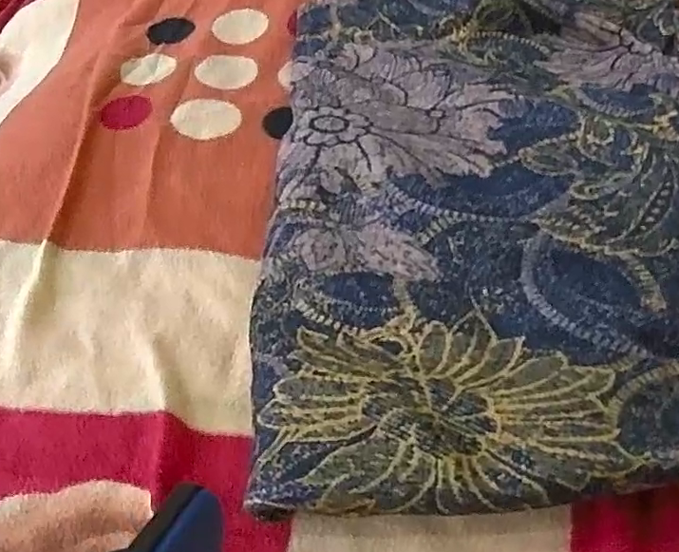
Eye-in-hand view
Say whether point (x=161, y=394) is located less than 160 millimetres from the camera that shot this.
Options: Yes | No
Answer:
No
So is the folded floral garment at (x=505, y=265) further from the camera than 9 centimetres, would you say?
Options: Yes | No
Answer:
Yes
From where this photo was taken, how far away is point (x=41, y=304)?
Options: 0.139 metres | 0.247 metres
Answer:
0.247 metres
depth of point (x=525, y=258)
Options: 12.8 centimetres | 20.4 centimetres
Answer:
20.4 centimetres
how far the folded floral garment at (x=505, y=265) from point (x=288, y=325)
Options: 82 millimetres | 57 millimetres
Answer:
82 millimetres
